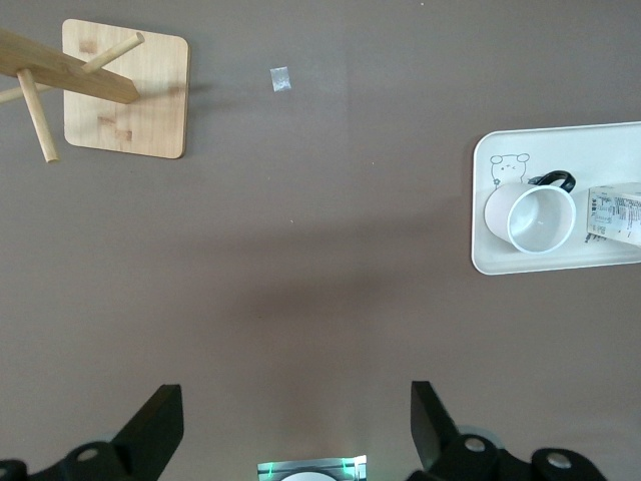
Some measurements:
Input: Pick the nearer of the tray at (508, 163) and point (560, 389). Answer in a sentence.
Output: Of the tray at (508, 163) and point (560, 389), the shallower in depth is the tray at (508, 163).
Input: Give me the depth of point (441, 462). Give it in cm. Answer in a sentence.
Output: The z-distance from the camera to point (441, 462) is 9.9 centimeters.
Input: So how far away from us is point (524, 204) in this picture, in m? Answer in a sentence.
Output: Relative to the camera, point (524, 204) sits at a depth of 0.594 meters.
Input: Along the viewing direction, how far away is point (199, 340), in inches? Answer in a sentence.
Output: From the viewpoint of this photo, point (199, 340) is 24.6 inches away.
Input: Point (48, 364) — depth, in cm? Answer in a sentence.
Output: The depth of point (48, 364) is 62.3 centimeters.
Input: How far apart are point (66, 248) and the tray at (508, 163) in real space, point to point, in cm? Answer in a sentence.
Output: The straight-line distance between point (66, 248) and the tray at (508, 163) is 67.4 centimeters.
